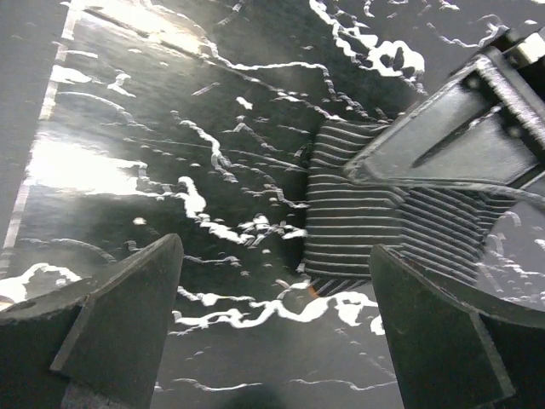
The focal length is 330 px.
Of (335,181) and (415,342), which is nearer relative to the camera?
(415,342)

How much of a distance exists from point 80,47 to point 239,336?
0.177m

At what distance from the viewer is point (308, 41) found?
0.646ft

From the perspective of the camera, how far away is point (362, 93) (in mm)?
214

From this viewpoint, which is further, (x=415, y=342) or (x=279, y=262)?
(x=279, y=262)

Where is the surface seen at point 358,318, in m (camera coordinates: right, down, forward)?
(0.058, 0.077, 0.233)

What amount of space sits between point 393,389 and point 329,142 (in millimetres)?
195

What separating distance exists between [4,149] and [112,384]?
0.128 m

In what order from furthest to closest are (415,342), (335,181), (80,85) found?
(335,181), (80,85), (415,342)

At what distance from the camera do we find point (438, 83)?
23.4 centimetres

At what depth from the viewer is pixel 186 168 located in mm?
181

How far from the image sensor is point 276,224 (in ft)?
0.666

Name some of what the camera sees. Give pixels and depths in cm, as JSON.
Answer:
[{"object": "underwear", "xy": [357, 213], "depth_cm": 18.7}]

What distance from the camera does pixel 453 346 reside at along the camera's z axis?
0.254 ft

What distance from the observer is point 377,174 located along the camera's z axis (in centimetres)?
18.0

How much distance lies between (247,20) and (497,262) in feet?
0.880

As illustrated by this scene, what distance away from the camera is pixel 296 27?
19.4 centimetres

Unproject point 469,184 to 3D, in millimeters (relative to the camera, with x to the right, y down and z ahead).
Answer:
(96, -12, 164)
